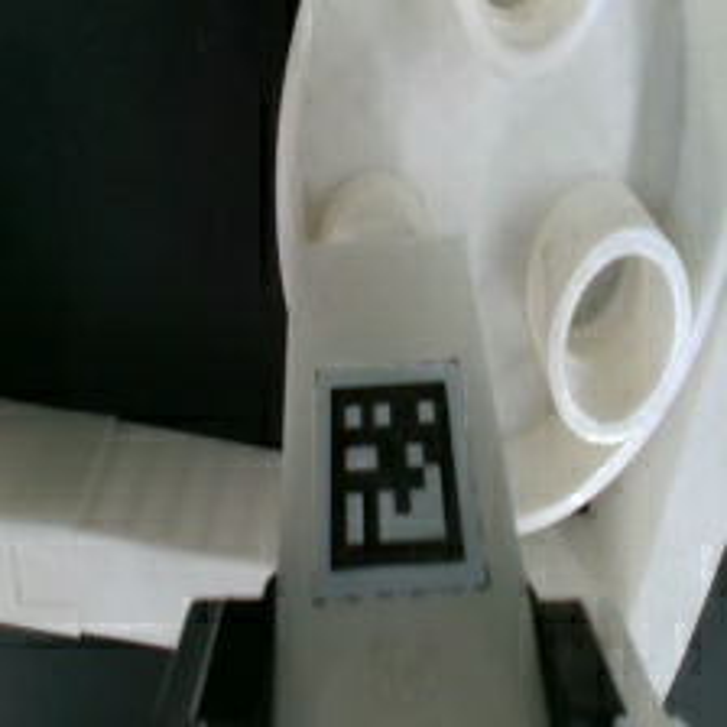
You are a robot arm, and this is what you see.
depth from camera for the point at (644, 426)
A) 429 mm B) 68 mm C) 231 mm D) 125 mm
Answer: D
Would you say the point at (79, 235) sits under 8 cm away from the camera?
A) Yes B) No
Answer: B
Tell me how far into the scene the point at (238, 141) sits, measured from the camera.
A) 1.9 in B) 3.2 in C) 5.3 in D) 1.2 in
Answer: C
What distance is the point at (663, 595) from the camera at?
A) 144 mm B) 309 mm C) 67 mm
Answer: A
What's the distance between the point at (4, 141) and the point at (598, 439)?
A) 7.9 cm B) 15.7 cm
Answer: B
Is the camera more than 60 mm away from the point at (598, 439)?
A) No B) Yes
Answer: B
